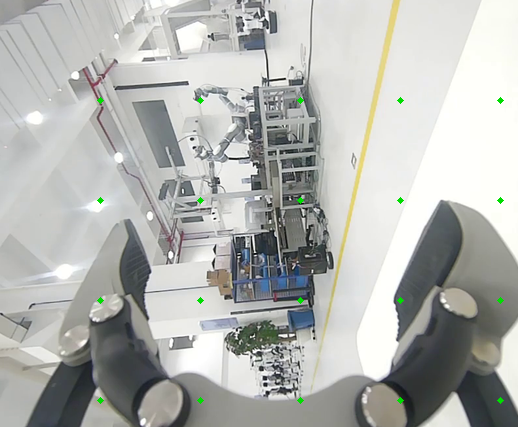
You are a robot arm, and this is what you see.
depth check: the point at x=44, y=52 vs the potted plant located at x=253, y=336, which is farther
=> The potted plant located at x=253, y=336
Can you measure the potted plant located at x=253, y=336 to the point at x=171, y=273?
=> About 2.25 meters
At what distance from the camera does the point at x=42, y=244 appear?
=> About 4.98 meters
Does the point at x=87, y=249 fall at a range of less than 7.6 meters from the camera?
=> Yes
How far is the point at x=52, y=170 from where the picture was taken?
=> About 4.64 meters
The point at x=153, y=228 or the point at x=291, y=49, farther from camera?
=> The point at x=153, y=228
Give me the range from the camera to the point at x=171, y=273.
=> About 6.66 meters
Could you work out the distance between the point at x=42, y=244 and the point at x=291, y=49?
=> About 5.41 meters
